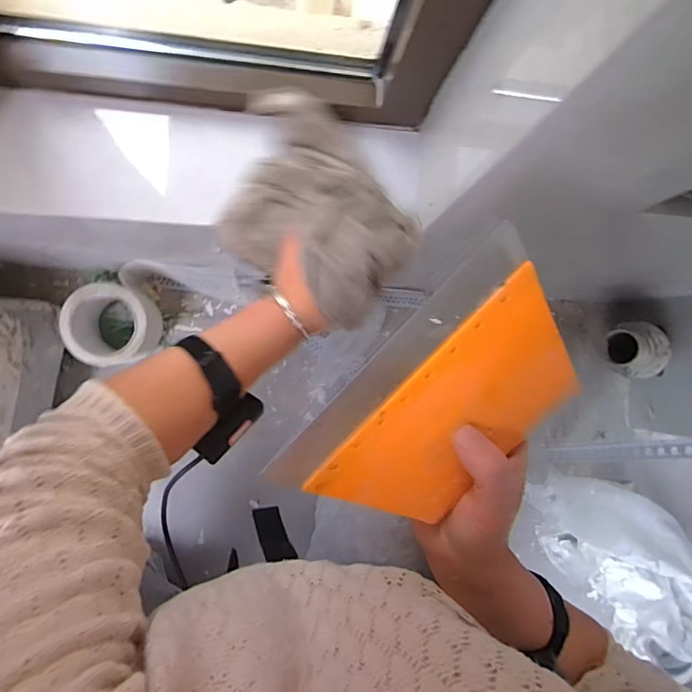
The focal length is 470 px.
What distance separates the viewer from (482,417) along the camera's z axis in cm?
27.5

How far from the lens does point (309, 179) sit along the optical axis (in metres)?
0.445

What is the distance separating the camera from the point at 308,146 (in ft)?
1.488

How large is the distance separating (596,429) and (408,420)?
0.711m

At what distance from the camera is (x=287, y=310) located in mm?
420

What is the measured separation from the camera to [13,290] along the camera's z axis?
72.0 centimetres

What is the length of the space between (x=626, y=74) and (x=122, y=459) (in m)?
0.848

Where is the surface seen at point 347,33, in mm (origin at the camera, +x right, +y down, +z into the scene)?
(1, -347, 524)

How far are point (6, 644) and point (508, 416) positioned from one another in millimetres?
258

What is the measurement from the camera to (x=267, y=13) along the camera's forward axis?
0.531 m

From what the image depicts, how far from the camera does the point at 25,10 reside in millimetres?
504

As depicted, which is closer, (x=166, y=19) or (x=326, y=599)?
(x=326, y=599)

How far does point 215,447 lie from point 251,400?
5.1 cm

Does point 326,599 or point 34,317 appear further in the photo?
point 34,317

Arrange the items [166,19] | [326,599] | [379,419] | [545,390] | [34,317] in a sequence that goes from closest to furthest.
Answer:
1. [379,419]
2. [545,390]
3. [326,599]
4. [166,19]
5. [34,317]

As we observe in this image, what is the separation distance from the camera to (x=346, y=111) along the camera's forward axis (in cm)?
48.4

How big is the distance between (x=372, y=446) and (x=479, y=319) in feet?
0.292

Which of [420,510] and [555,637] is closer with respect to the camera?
[420,510]

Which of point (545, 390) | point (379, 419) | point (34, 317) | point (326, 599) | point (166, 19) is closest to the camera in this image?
point (379, 419)

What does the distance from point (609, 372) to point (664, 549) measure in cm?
29.2

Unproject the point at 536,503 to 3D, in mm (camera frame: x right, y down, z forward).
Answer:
(321, 266, 797)

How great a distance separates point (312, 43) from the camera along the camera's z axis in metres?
0.536

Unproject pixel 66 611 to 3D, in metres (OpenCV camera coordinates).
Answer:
(-0.121, 0.115, 0.205)
